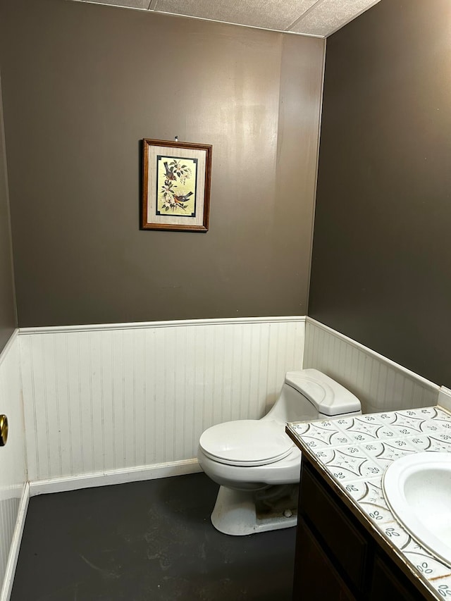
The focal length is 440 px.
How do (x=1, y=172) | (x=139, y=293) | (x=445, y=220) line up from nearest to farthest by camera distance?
(x=445, y=220)
(x=1, y=172)
(x=139, y=293)

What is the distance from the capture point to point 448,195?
1.61 meters

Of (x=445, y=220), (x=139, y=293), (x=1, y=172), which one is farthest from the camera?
(x=139, y=293)

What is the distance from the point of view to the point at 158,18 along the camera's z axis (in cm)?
210

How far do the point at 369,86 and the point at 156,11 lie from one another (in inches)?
41.6

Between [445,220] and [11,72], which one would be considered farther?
[11,72]

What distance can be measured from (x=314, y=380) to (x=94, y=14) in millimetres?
2028

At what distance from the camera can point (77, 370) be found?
90.4 inches

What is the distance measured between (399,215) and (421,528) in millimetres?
1274

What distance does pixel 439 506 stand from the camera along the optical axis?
1175 millimetres

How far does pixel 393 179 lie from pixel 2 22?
1819 mm

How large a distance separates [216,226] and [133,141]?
0.60 m

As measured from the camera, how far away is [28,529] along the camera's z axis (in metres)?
2.08

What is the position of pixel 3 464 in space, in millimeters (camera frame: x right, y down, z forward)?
(-808, 597, 1605)

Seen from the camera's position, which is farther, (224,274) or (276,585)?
(224,274)

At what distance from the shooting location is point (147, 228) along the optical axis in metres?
2.26

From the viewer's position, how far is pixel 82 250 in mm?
2193

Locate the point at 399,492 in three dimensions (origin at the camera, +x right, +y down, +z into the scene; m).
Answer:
(0.43, 0.47, 1.08)

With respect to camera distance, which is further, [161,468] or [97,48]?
[161,468]

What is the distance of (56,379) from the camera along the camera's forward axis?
227 cm

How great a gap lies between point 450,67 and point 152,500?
7.70ft

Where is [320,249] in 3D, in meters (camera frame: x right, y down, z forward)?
(0.53, -0.29, 2.46)

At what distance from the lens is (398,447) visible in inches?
51.5
